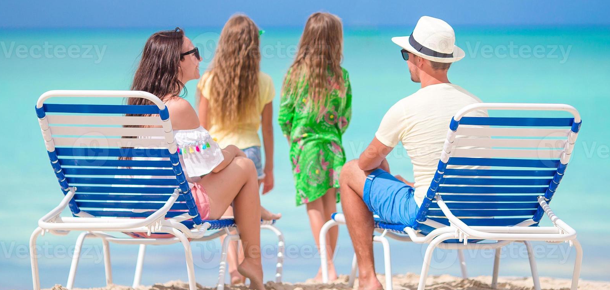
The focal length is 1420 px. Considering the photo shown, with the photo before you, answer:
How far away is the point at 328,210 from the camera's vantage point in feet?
32.3

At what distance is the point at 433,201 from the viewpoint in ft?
21.5

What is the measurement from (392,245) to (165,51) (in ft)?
19.6

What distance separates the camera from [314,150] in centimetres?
946

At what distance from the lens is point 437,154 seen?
6.63 meters

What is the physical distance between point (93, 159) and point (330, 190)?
3452 millimetres

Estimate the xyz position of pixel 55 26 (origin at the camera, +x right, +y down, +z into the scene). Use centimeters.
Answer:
(-718, -342, 4075)

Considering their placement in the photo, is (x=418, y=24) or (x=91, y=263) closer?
(x=418, y=24)

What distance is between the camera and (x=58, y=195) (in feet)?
52.5

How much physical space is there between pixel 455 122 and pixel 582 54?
1203 inches

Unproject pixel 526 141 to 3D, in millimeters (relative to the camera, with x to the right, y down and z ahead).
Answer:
(993, -15, 6350)

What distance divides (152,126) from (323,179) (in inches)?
132

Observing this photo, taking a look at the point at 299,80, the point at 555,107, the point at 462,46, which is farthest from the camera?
the point at 462,46

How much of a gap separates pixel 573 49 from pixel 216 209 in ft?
103

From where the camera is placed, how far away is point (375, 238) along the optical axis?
743 cm

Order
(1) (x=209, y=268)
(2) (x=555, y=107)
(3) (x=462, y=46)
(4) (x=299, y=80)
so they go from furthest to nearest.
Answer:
(3) (x=462, y=46), (1) (x=209, y=268), (4) (x=299, y=80), (2) (x=555, y=107)

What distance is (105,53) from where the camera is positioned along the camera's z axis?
123 ft

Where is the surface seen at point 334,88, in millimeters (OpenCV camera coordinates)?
(194, -373, 9412)

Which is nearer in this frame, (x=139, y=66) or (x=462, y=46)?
(x=139, y=66)

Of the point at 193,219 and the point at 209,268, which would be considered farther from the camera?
the point at 209,268

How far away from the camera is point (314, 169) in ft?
31.2

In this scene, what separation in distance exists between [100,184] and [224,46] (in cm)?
268

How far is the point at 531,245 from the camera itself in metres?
7.39
